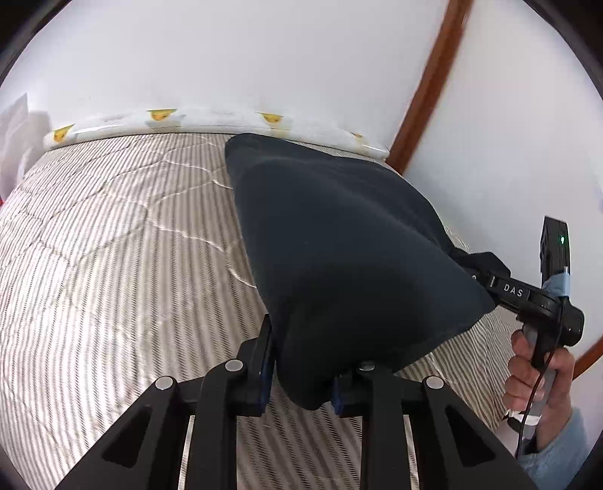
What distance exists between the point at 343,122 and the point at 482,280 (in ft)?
1.750

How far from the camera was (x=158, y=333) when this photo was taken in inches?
5.11

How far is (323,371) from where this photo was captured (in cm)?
8.4

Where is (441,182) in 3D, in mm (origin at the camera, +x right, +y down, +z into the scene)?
(434, -238, 568)

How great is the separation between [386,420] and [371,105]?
69.9 cm

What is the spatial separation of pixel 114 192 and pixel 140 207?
0.058 m

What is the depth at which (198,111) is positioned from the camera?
37.5 centimetres

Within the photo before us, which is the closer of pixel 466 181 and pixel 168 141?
pixel 168 141

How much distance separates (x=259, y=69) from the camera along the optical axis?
37.3cm

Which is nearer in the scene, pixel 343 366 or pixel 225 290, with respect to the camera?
pixel 343 366

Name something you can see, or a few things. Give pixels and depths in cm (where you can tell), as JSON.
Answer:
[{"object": "dark garment", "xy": [339, 245]}, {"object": "white duck-printed bolster", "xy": [211, 121], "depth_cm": 38.2}]

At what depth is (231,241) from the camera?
20.8 cm

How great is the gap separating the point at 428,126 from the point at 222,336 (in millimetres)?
784

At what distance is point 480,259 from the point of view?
0.197 m

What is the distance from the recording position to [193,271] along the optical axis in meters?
0.172

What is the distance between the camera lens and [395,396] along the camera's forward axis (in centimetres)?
6.0

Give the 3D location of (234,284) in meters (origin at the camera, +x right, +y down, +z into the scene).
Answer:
(-0.049, 0.018, 0.177)

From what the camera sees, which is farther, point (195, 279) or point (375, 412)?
point (195, 279)
